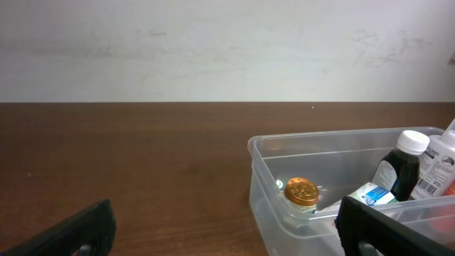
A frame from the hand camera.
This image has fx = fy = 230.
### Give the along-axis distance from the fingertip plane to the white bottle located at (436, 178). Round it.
About 18 cm.

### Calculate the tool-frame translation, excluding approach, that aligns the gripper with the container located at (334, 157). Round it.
16 cm to the right, 12 cm down.

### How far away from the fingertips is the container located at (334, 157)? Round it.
About 29 cm.

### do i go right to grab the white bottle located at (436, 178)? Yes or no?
Yes.

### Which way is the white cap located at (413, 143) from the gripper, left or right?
Right.

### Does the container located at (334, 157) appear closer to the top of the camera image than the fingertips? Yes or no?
Yes.

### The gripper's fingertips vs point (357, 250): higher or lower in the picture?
Higher.

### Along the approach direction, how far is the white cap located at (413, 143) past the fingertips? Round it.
About 18 cm.

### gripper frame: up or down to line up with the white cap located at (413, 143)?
Down.

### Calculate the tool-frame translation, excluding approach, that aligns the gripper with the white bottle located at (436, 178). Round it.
29 cm to the right, 13 cm down.

